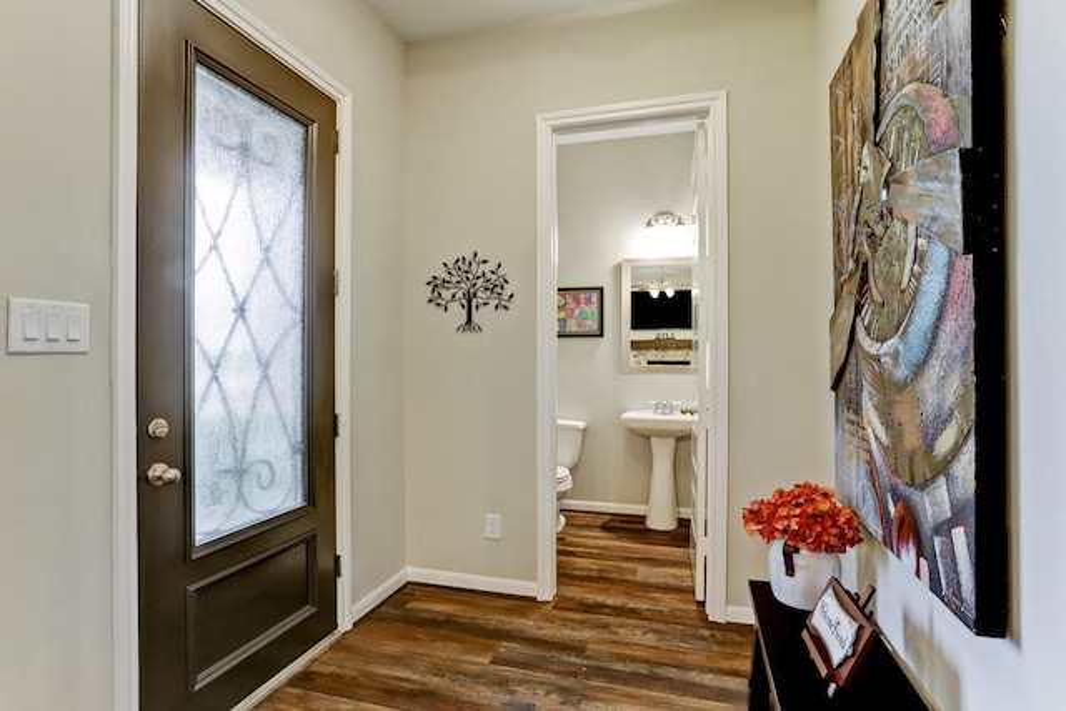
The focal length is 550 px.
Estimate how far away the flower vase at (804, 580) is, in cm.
155.0
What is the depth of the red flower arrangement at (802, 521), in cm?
154.6
